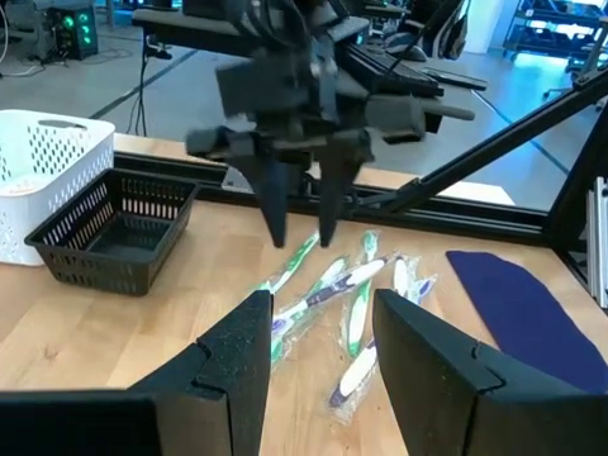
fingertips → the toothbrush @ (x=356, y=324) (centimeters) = 27.5
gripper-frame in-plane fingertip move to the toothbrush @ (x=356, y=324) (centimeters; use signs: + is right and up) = [5.6, -15.0]
